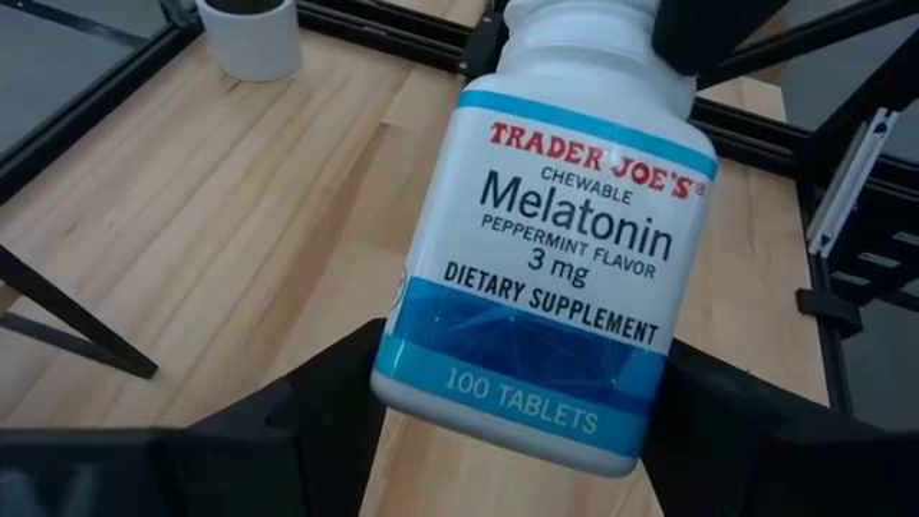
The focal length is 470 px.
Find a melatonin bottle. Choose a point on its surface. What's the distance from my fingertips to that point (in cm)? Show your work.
Where the fingertips would meet: pixel (505, 344), depth ≈ 11.0 cm
Melatonin bottle: pixel (521, 358), depth ≈ 7.6 cm
Forward = object depth − fingertip depth = 7.6 − 11.0 = -3.4 cm
Right of the fingertips ≈ 0.0 cm
Down from the fingertips ≈ -0.4 cm
Total distance = √(forward² + right² + down²) = √((-3.4)² + 0.0² + (-0.4)²) = 3.4 cm
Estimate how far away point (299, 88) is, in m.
0.519
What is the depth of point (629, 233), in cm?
7.6
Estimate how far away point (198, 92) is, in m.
0.494
